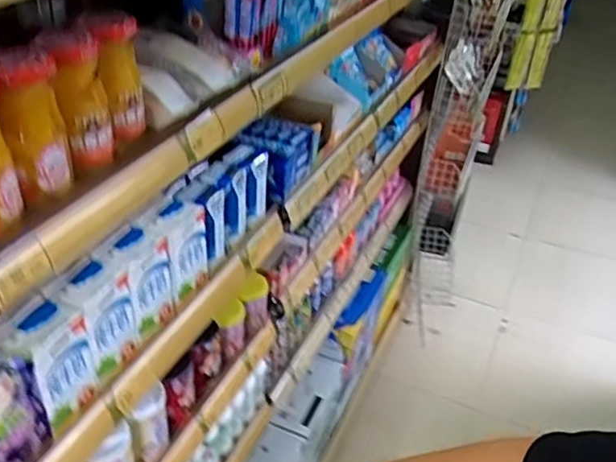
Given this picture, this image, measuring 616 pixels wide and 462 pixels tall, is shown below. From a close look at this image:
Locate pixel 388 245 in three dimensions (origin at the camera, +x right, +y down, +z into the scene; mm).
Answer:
(222, 40, 1769)

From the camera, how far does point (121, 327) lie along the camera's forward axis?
24.07 inches

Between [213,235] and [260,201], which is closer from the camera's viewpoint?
[213,235]

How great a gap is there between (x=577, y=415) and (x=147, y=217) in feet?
5.817

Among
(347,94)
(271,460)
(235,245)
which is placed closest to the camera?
(235,245)

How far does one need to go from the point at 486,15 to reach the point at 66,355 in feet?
3.862

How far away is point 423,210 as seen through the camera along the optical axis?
1.930m

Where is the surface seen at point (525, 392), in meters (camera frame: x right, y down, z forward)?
(0.692, 0.516, 2.043)

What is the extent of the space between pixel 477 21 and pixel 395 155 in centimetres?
35.2

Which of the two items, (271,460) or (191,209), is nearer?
(191,209)

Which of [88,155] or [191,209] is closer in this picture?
[88,155]

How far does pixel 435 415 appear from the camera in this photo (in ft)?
6.430

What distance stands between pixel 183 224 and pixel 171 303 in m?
0.091

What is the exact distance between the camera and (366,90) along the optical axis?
1.162 metres

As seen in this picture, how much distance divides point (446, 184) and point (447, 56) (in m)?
0.328

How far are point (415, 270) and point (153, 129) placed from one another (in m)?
1.567

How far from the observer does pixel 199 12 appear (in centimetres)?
77.7

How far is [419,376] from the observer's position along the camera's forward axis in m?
2.018

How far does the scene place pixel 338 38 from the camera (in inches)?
42.16

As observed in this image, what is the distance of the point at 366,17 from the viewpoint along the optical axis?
1169 millimetres

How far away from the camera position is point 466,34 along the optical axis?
1.443 metres

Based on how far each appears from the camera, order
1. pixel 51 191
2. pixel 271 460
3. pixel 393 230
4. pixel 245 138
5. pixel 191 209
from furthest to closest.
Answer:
pixel 393 230
pixel 271 460
pixel 245 138
pixel 191 209
pixel 51 191

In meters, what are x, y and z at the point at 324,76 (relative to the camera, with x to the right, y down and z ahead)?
(0.028, -0.261, 1.078)
